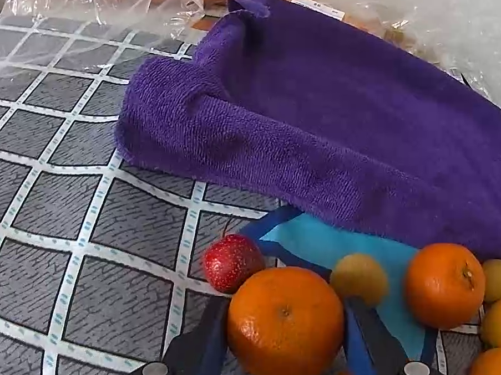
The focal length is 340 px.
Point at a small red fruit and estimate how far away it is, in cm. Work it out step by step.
Location: (233, 263)
Edge pixels: (207, 281), (254, 242)
Size in the image = sqrt((254 - 207)^2 + (281 - 242)^2) = 61 px
Actual size ≈ 2.3 cm
Distance = focal length * actual size / size in the image = 340 * 2.3 / 61 = 12.8 cm
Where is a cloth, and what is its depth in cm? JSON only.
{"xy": [335, 240], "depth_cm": 16.6}
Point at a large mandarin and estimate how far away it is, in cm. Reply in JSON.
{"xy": [285, 324], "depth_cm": 9.9}
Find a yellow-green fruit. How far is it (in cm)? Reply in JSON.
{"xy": [360, 278], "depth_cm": 13.8}
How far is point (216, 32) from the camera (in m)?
0.184
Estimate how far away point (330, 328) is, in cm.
10.3
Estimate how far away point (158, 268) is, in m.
0.125
